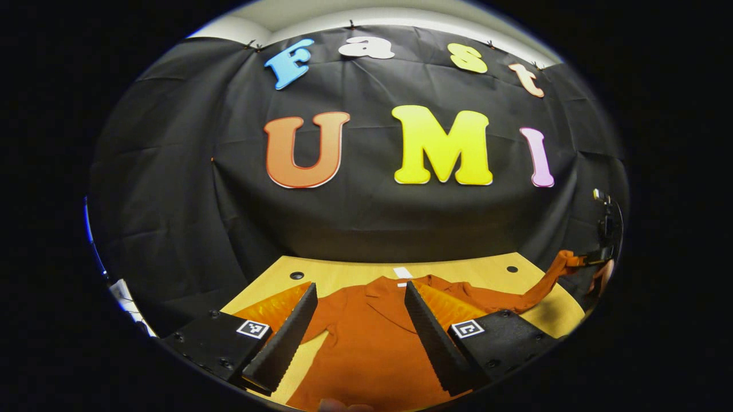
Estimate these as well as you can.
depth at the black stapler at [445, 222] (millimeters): Not in this picture.
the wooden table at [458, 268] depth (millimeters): 587
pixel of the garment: [366, 337]
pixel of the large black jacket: Large black jacket not visible.
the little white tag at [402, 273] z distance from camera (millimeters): 595
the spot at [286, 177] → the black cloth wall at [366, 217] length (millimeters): 321
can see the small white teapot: No.
